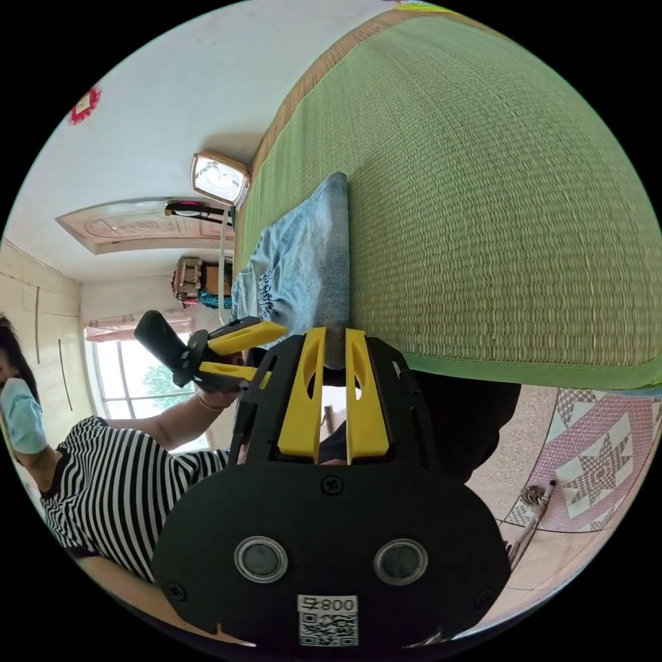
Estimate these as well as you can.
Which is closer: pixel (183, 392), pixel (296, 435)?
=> Pixel (296, 435).
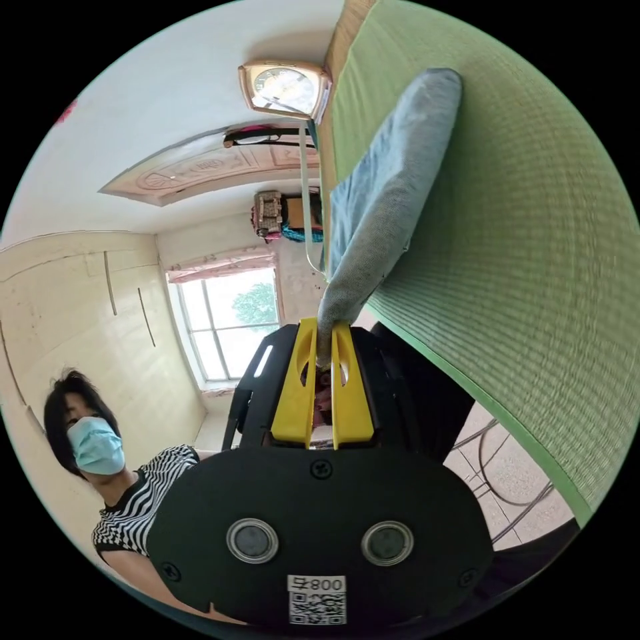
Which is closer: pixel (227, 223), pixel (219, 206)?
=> Pixel (219, 206).
